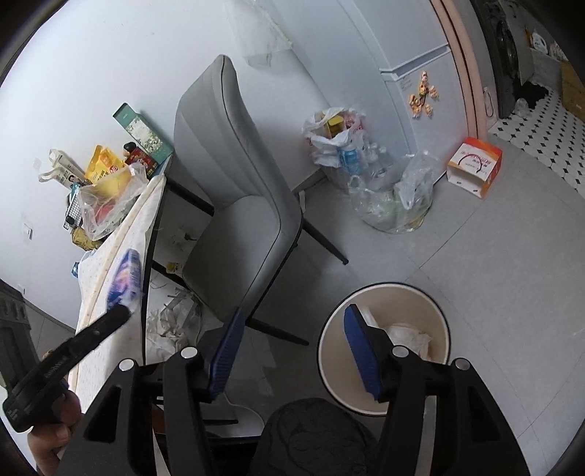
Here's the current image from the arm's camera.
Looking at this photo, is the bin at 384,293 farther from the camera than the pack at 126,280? Yes
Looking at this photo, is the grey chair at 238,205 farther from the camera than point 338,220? No
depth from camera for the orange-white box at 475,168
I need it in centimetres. 64.6
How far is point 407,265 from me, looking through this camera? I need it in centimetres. 77.8
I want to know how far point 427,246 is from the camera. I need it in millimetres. 761
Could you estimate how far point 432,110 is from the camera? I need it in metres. 0.590
